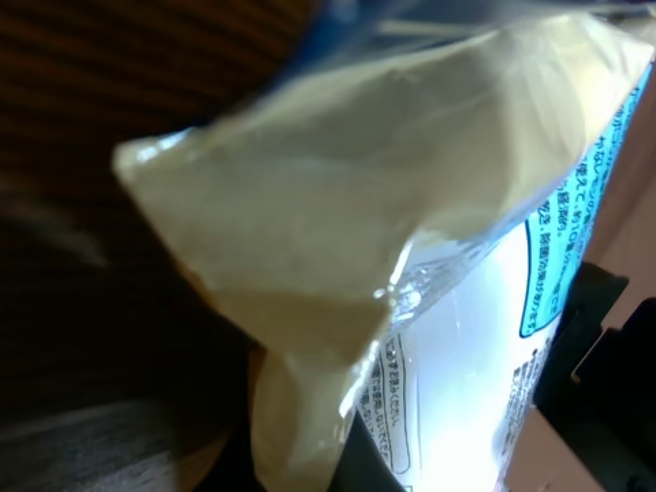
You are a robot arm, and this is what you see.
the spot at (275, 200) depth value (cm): 6.1
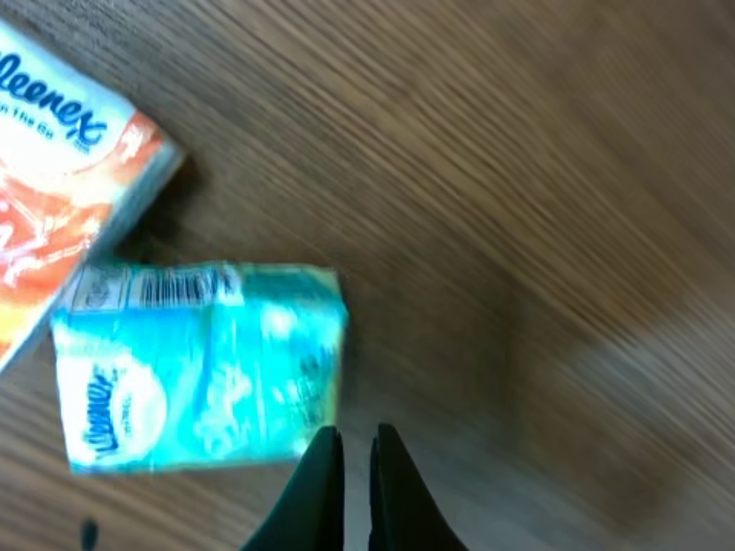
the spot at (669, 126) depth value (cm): 17.1
